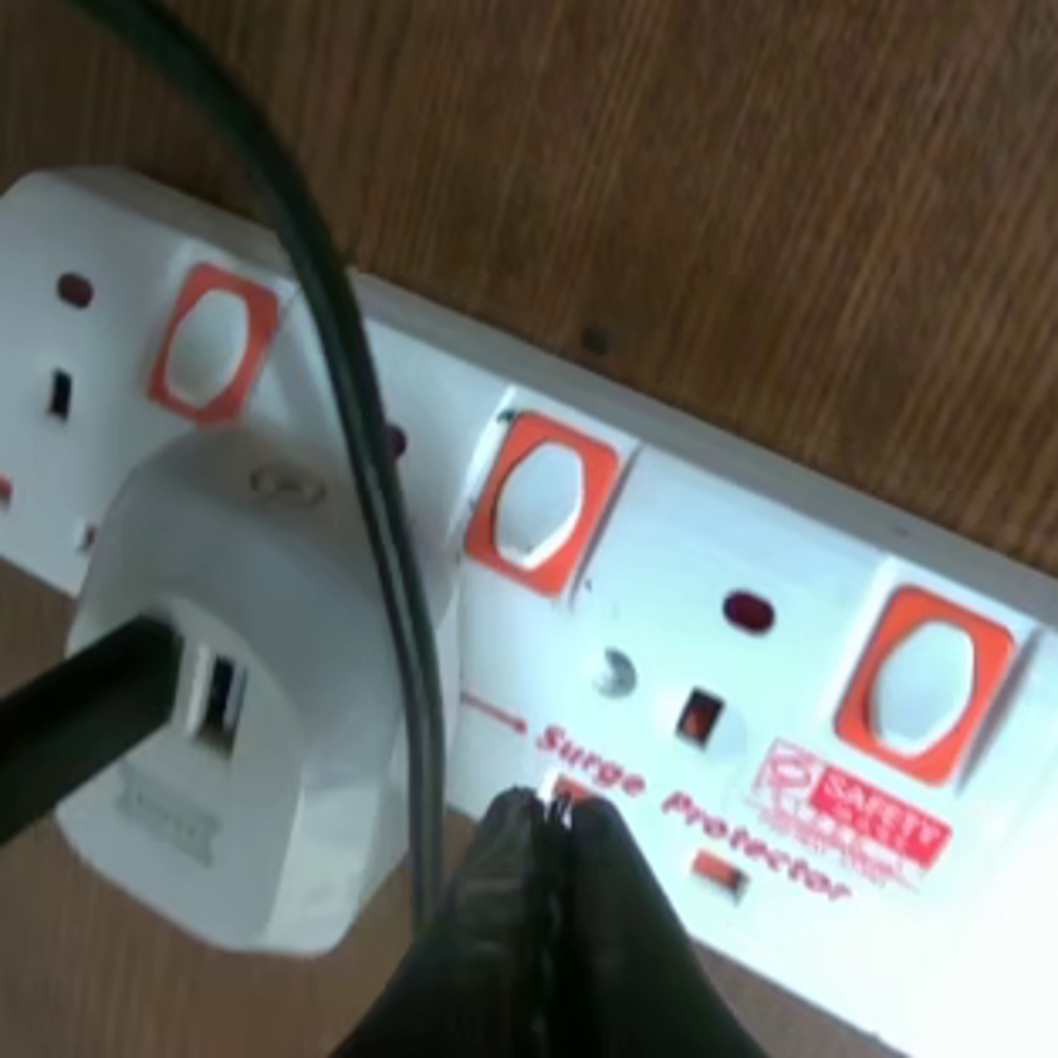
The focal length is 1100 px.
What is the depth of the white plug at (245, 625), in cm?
14.5
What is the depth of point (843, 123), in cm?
14.4
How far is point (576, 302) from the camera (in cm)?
16.4
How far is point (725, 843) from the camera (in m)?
0.151
